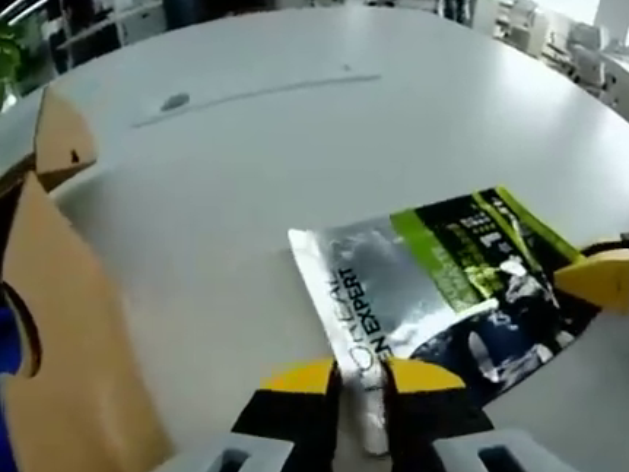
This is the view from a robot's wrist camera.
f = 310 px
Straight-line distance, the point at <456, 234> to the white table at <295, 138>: 15 cm.
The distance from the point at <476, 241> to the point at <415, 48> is 40 cm.
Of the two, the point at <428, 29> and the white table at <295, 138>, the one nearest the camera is the white table at <295, 138>.
